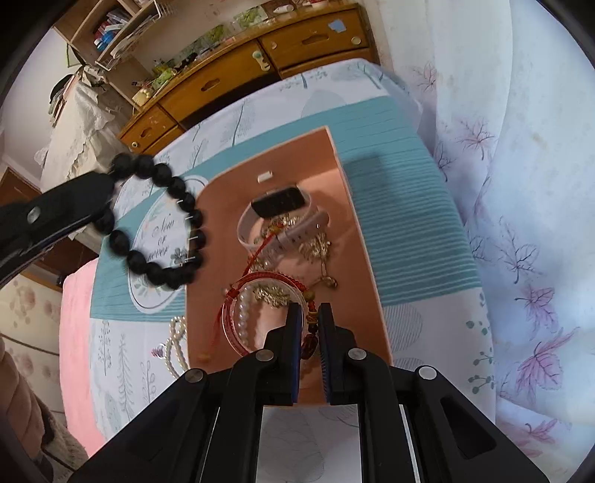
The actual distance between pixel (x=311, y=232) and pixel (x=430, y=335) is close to 110 mm.
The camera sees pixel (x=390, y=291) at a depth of 144 mm.
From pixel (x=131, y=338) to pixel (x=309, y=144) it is 330 mm.
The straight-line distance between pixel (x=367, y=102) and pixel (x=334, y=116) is 46 mm.
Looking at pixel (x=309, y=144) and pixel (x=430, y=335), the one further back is pixel (x=309, y=144).
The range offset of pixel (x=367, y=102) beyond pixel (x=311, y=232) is 53 mm.
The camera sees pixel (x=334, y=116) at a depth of 229 mm.
